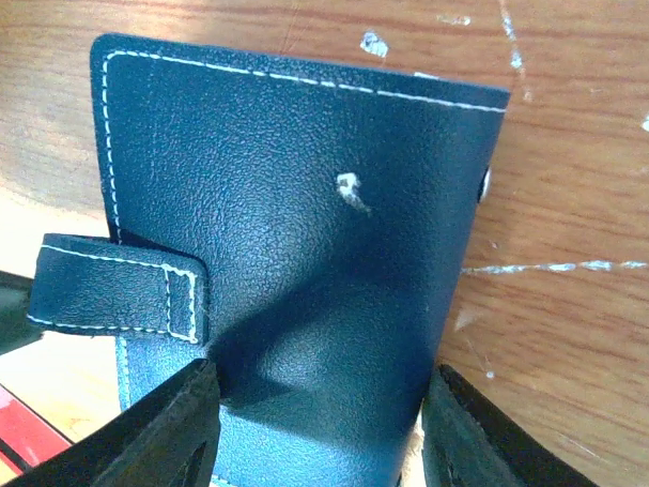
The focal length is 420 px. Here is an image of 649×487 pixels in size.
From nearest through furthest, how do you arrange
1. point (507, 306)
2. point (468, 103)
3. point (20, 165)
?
point (468, 103)
point (507, 306)
point (20, 165)

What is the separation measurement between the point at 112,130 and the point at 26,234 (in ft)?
0.381

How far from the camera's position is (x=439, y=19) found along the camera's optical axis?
7.8cm

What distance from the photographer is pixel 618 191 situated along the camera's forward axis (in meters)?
0.072

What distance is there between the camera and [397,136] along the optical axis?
0.217ft

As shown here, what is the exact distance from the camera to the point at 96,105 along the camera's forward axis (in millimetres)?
81

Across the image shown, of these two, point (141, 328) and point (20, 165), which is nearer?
point (141, 328)

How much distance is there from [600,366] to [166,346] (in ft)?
0.299

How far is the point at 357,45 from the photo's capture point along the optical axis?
8.7cm

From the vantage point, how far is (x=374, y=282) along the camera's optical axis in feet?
0.248

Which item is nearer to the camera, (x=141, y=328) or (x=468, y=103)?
(x=468, y=103)

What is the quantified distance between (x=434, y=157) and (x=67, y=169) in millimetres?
132

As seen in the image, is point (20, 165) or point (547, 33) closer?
point (547, 33)

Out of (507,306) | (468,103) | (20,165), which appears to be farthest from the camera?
(20,165)

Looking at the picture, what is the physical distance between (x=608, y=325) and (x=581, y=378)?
0.48 inches

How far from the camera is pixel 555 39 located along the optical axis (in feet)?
0.232

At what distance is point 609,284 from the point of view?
76 millimetres

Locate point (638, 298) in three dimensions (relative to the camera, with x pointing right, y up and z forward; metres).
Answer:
(0.056, -0.010, 0.075)

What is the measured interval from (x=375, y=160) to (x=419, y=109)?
1.0 cm

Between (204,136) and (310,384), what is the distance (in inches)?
2.10

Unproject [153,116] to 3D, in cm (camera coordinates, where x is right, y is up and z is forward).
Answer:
(-3.2, 2.4, 7.8)

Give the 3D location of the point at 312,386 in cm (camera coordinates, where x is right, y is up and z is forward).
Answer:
(-0.2, -3.0, 8.7)

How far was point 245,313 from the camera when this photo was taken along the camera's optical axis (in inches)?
3.38
